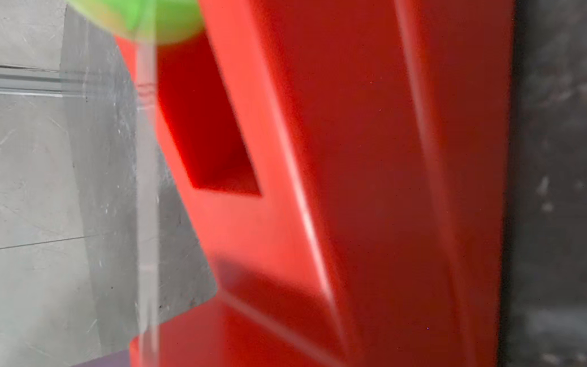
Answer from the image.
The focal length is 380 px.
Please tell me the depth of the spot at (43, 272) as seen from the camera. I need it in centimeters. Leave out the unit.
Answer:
69.8
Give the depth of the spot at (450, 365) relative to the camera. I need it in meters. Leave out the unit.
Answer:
0.070
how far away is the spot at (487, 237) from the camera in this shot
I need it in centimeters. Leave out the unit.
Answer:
7.1
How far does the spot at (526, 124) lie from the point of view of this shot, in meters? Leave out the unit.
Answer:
0.075
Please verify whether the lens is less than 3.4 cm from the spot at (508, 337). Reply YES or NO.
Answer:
NO.
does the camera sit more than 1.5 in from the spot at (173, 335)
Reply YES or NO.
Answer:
YES.
